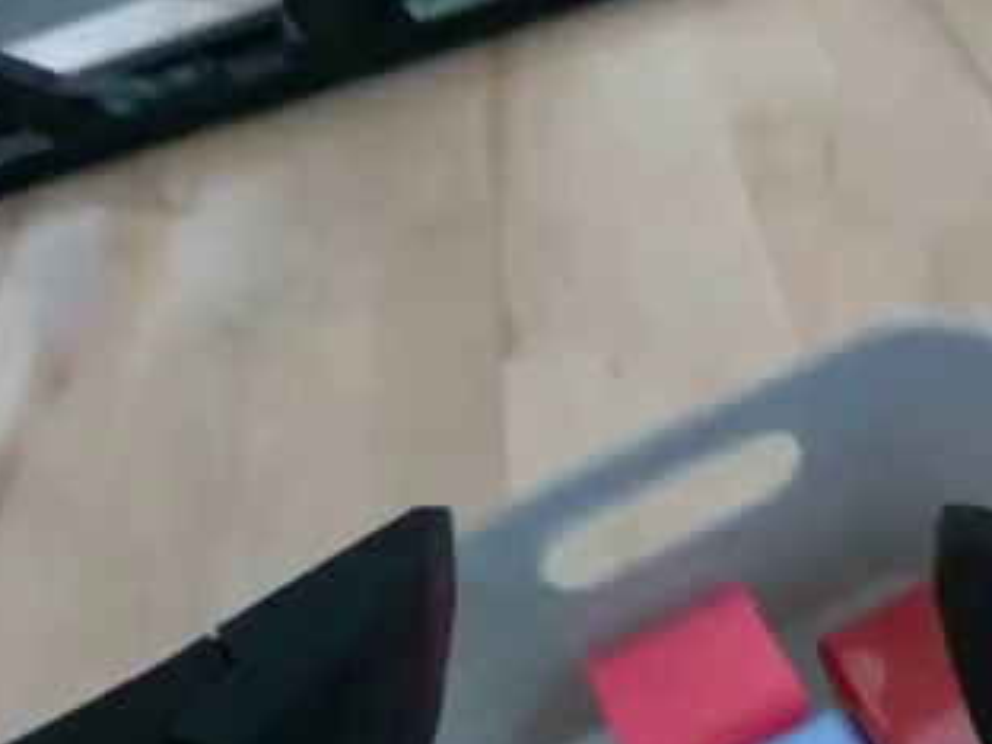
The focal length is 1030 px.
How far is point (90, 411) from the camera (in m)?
0.387
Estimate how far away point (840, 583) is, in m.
0.233
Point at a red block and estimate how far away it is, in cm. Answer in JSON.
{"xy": [697, 685], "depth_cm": 20.9}
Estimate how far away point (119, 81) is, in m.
0.516
